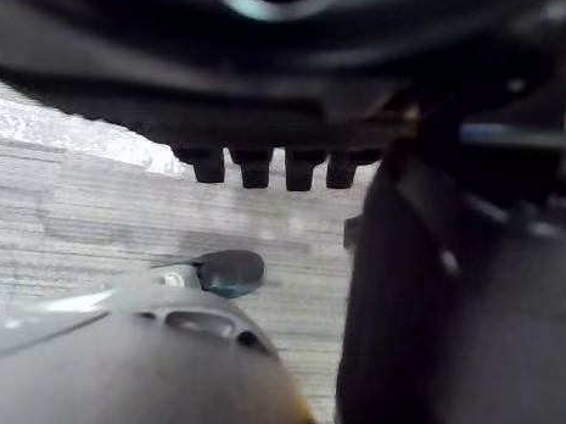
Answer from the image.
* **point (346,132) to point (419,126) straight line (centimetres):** 1.3
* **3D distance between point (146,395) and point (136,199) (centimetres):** 53.4
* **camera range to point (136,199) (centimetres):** 56.2
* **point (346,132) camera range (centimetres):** 7.0
